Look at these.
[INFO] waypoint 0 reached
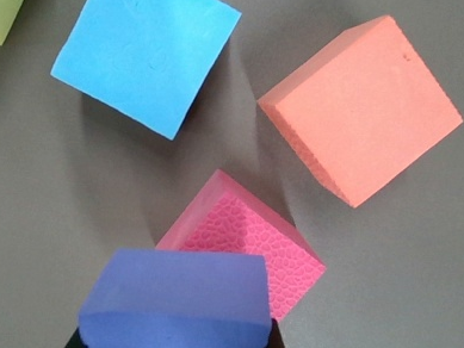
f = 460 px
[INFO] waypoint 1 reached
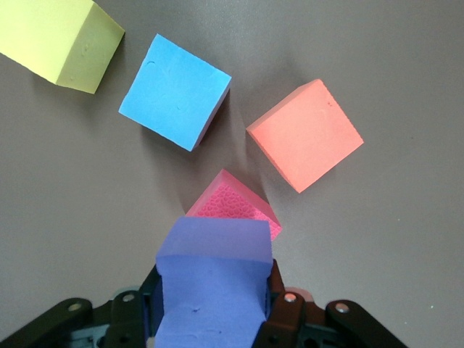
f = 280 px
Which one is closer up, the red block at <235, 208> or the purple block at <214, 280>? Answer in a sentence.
Looking at the red block at <235, 208> and the purple block at <214, 280>, what sits nearer the lens is the purple block.
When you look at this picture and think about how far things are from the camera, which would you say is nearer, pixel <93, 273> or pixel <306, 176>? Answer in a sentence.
Comparing pixel <93, 273> and pixel <306, 176>, the smaller distance from the camera belongs to pixel <306, 176>.
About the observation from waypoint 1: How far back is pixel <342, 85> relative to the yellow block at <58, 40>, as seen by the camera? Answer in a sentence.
Along the optical axis, pixel <342, 85> is offset behind the yellow block at <58, 40> by 0.070 meters.
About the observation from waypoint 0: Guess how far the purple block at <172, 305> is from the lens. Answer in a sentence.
The camera is separated from the purple block at <172, 305> by 0.136 meters.
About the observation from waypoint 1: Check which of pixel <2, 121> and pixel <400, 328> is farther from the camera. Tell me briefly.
For pixel <2, 121> versus pixel <400, 328>, the deeper object is pixel <400, 328>.
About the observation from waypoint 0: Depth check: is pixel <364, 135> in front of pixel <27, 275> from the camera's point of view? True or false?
true
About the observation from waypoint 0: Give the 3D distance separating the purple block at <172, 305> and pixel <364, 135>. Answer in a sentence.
The 3D distance between the purple block at <172, 305> and pixel <364, 135> comes to 0.118 meters.
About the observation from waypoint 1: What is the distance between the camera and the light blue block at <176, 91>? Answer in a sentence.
The scene depth at the light blue block at <176, 91> is 0.198 meters.
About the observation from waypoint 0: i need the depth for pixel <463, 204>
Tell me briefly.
The distance from the camera to pixel <463, 204> is 0.280 meters.
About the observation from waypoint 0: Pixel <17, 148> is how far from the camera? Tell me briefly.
The camera's distance to pixel <17, 148> comes out to 0.252 meters.
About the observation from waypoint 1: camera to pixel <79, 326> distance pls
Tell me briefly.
The scene depth at pixel <79, 326> is 0.102 meters.
